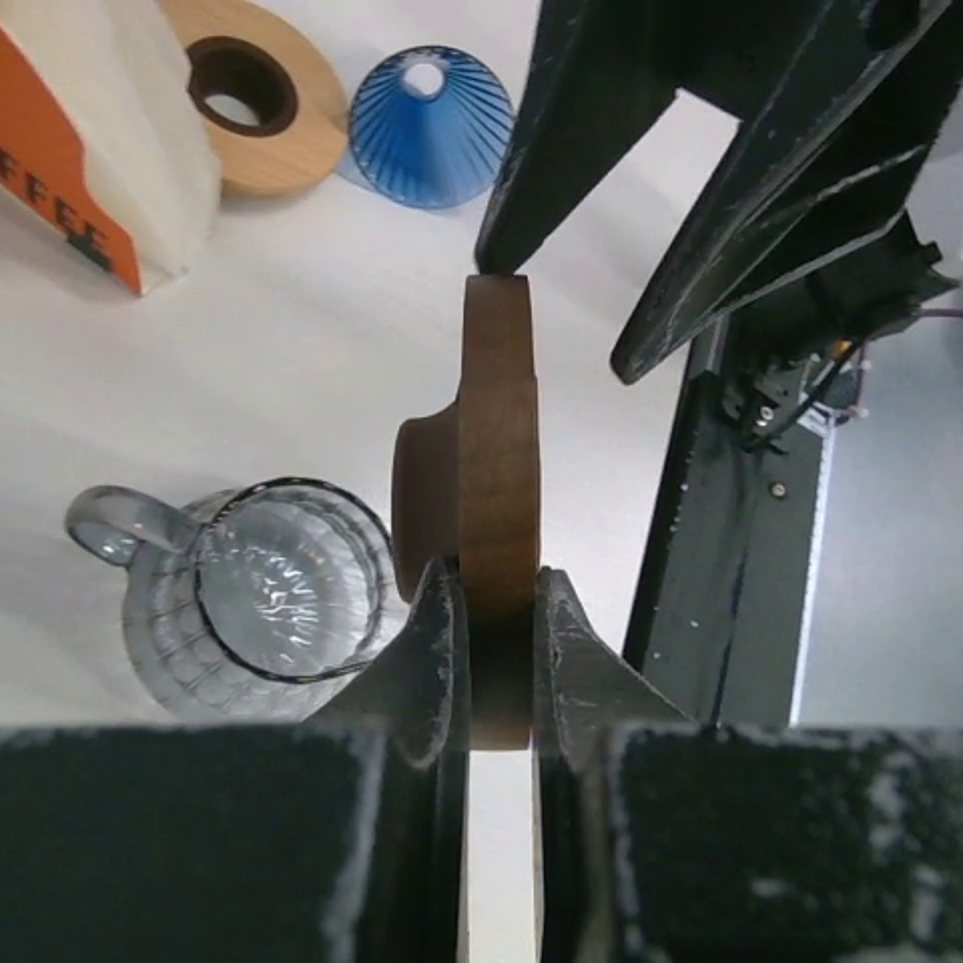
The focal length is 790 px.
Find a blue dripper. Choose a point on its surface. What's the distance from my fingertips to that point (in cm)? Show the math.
Where the fingertips would meet: at (508, 580), depth ≈ 14.9 cm
Blue dripper: at (434, 127), depth ≈ 47.1 cm
Forward = object depth - fingertip depth = 47.1 - 14.9 = 32.2 cm
Right of the fingertips ≈ -4.9 cm
Down from the fingertips ≈ -23.5 cm
Distance = √(forward² + right² + down²) = √(32.2² + (-4.9)² + (-23.5)²) = 40.2 cm
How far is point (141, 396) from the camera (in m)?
0.370
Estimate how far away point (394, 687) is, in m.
0.089
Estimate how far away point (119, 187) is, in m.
0.328
